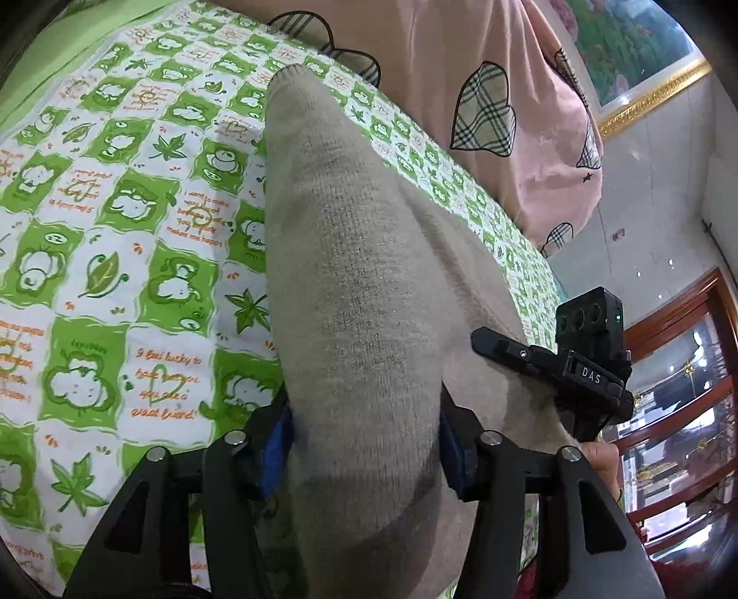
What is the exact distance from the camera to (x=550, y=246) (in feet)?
2.67

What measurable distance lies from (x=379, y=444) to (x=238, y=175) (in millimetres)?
187

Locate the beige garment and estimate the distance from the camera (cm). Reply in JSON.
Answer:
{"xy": [351, 258], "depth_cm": 11.6}

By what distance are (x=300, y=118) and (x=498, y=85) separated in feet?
1.49

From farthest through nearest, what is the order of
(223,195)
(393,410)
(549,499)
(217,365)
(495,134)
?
(495,134) → (223,195) → (217,365) → (393,410) → (549,499)

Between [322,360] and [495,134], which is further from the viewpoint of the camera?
[495,134]

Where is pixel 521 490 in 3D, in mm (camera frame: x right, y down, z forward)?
(42, 47, 56)

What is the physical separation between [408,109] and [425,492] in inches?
20.86

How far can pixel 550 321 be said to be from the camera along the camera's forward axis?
0.57m

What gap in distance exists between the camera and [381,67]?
1.084ft

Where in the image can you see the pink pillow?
(461, 69)

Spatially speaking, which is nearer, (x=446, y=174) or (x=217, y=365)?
(x=217, y=365)

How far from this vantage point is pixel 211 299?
5.24 inches

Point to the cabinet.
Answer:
(683,415)

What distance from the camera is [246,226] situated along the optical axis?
16.5 centimetres

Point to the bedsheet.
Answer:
(116,221)

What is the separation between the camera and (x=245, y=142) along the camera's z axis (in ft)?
0.60

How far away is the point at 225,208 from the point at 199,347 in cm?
9.0

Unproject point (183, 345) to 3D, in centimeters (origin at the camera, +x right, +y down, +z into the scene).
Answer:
(-8.4, 1.6, 11.4)

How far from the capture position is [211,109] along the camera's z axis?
0.16 meters

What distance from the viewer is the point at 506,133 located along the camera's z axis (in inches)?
17.45
